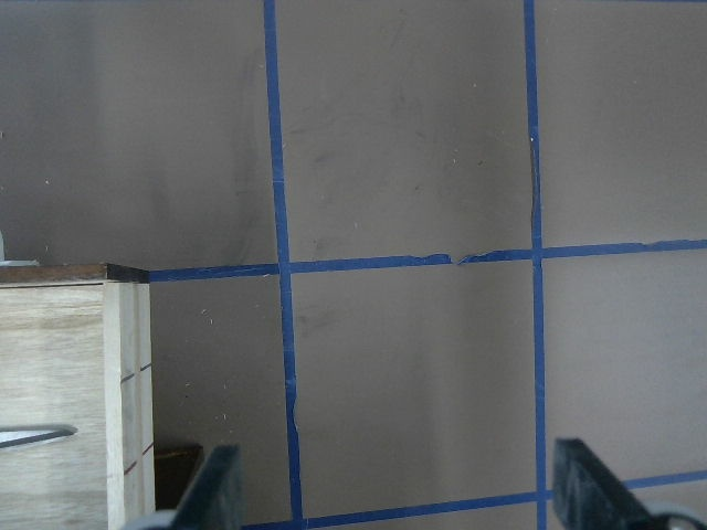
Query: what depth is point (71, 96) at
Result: 42.4 centimeters
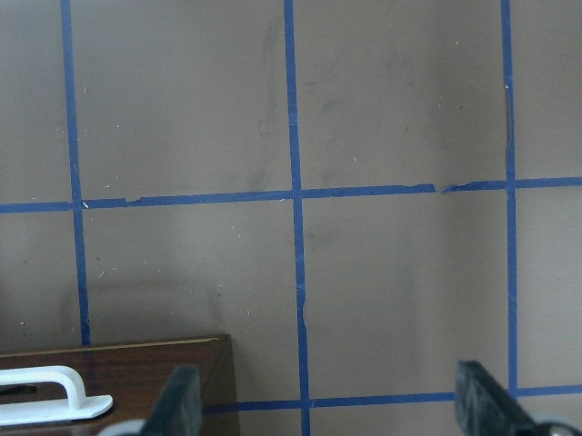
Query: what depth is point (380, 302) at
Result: 47.9 centimeters
